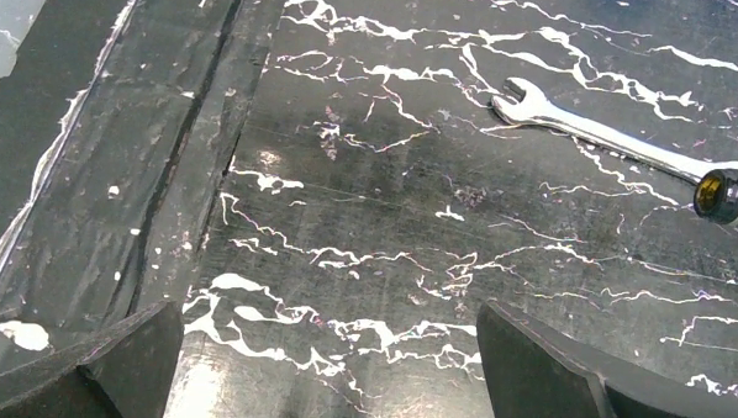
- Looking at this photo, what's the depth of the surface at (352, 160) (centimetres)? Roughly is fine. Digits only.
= 32
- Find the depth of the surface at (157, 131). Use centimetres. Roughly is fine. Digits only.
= 32
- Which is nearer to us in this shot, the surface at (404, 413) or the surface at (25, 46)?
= surface at (404, 413)
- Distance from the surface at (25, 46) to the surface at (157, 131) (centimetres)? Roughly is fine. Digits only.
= 11
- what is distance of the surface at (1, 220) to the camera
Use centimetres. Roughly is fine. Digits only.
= 28
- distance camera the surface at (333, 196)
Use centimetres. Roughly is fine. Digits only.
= 31
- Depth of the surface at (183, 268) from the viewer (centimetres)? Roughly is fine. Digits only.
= 29
